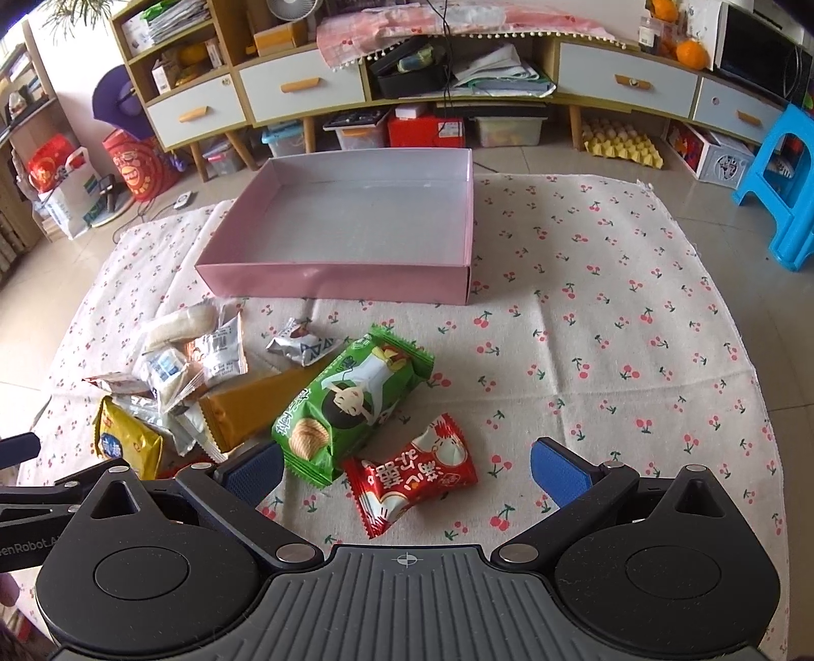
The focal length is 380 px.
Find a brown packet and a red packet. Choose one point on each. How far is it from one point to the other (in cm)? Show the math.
Brown packet: at (255, 399), depth ~ 24.7 cm
Red packet: at (411, 475), depth ~ 21.8 cm
Gap in the image plane ~ 11.5 cm
Depth gap = 24.7 - 21.8 = 2.9 cm
Distance = sqrt(gap in the image plane**2 + depth gap**2) = sqrt(11.5**2 + 2.9**2) = 11.9 cm
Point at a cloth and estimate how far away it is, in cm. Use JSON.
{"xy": [611, 356], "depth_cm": 27.1}
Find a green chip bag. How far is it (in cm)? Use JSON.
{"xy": [351, 401], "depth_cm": 22.8}
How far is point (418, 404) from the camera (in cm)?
26.9
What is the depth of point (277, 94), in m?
0.896
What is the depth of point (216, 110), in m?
0.921
